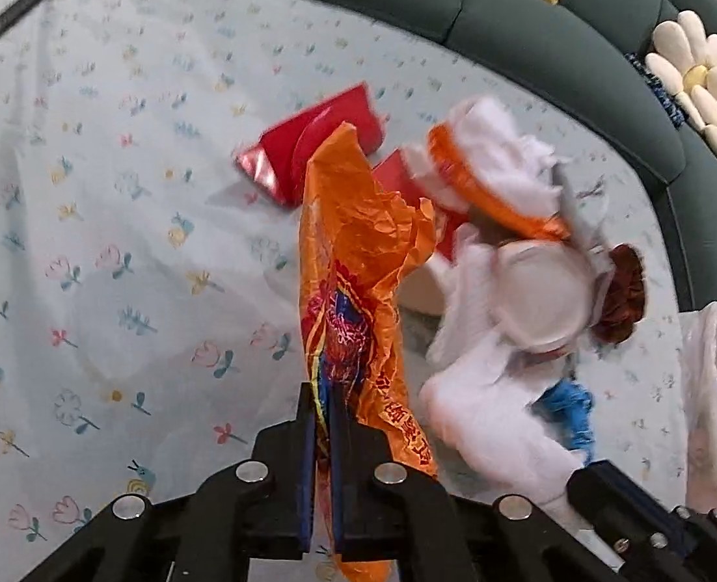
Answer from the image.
Input: Depth estimate for pixel (57, 375), please. No need to be exact. Use a full sentence.
Output: The camera is separated from pixel (57, 375) by 0.15 m.
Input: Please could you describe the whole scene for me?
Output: A black two-jawed gripper is at a crumpled orange wrapper above a pale, flower-patterned surface. Behind it is a cluttered pile with red packaging, white crumpled material, a pale round object, and something bright blue. Dark green cushioned seating curves around the far edge, with a white flower-shaped item at the upper right.
Input: For this image, determine the depth of the orange wrapper at pixel (354, 284). No need to be exact. Use a full sentence.
Output: The camera sees the orange wrapper at pixel (354, 284) at a depth of 0.14 m.
Input: What's the distance to the floral tablecloth at pixel (28, 258) from the camera position? No need to be exact. Use a full sentence.
Output: By my estimate, the floral tablecloth at pixel (28, 258) is 0.17 m from the camera.
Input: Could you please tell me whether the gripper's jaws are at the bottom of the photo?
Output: Yes, they are.
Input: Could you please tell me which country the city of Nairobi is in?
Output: Kenya.
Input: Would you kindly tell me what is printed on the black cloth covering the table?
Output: The cloth is actually pale, with small flowers and other little designs.
Input: What is the distance between pixel (557, 314) and the orange wrapper at pixel (354, 284), measured point to point? No need to be exact. Use a full sentence.
Output: The actual distance between pixel (557, 314) and the orange wrapper at pixel (354, 284) is close to 0.11 m.
